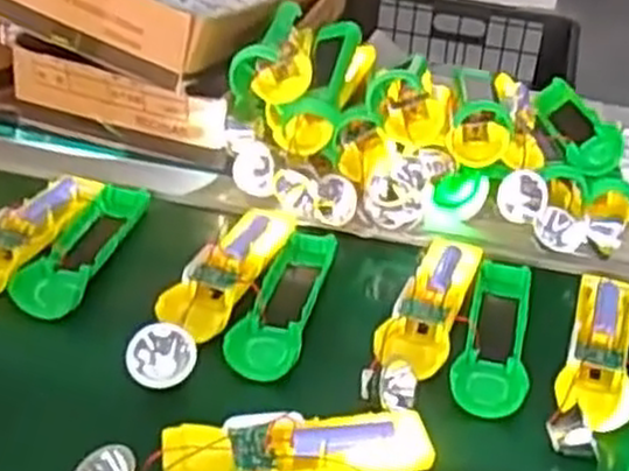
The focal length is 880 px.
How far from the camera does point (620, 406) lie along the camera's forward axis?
0.586 meters

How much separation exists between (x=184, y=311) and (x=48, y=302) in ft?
0.334

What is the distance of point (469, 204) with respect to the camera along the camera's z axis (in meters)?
0.757

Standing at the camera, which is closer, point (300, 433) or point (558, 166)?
point (300, 433)

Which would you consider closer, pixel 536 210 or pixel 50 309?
pixel 50 309

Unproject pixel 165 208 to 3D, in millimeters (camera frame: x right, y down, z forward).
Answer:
(-132, -24, 801)

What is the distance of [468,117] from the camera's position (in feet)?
2.441

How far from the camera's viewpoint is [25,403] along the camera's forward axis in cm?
73.1

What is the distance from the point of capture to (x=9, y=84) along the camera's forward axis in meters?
0.863

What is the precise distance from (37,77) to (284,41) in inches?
8.76

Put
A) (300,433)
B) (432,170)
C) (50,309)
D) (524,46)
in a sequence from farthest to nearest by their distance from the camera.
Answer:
(524,46)
(432,170)
(50,309)
(300,433)

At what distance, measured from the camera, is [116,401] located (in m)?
0.722

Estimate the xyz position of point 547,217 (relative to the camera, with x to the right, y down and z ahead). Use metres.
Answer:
(0.195, -0.015, 0.728)

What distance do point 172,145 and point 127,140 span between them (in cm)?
4.6

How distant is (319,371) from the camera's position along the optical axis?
739mm

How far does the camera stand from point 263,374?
612 millimetres

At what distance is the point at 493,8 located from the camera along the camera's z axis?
4.685ft

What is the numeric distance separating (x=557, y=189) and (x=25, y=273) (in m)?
0.446

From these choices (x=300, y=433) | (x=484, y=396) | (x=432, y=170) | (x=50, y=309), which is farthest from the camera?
(x=432, y=170)

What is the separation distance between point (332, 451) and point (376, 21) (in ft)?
3.389

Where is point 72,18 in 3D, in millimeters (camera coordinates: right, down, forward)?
(-204, -184, 771)

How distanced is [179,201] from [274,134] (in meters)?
0.115
